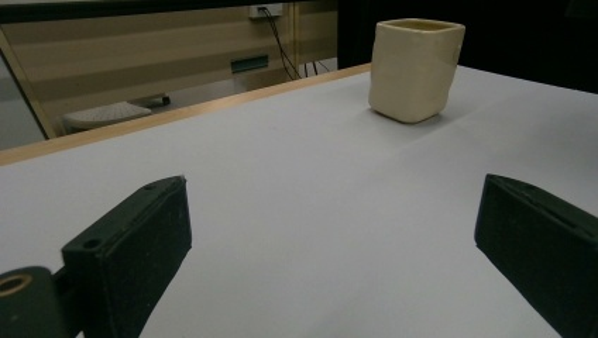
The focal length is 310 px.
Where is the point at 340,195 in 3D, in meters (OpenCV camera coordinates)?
(0.035, 0.022, 0.261)

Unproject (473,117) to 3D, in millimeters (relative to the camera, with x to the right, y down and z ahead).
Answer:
(224, -67, 393)

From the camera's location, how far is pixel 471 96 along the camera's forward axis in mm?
458

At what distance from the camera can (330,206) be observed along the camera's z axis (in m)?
0.249

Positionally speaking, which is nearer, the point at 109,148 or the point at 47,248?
the point at 47,248

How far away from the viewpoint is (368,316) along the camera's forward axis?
170 mm

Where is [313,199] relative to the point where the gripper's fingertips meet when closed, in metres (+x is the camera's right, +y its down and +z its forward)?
(0.002, 0.018, 0.143)

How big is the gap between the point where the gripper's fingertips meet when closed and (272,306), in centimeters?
9.7

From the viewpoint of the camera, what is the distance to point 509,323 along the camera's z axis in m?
0.165

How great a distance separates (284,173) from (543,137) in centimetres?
30.2

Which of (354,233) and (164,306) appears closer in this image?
(164,306)

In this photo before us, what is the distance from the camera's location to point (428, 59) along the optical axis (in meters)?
0.327

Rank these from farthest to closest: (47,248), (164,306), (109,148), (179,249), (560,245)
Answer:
1. (109,148)
2. (47,248)
3. (164,306)
4. (179,249)
5. (560,245)

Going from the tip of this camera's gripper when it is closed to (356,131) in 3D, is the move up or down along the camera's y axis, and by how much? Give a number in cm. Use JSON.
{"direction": "up", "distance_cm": 5.2}

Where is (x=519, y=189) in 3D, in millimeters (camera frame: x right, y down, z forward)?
(56, 5, 78)

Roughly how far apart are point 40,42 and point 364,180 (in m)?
1.301

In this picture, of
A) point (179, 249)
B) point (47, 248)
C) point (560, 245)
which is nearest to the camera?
point (560, 245)

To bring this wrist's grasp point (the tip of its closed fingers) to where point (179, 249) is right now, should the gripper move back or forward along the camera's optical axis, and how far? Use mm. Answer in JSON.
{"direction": "back", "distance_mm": 23}

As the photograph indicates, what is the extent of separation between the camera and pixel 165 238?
81 mm

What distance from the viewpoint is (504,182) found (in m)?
0.082

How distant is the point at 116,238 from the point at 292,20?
164.9cm

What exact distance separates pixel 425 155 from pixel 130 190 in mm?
283

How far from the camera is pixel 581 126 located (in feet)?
1.209

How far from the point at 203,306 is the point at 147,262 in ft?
0.389

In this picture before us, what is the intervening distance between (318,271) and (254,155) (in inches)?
6.16

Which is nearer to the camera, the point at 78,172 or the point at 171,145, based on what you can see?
the point at 78,172

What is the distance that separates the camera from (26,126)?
1.100 metres
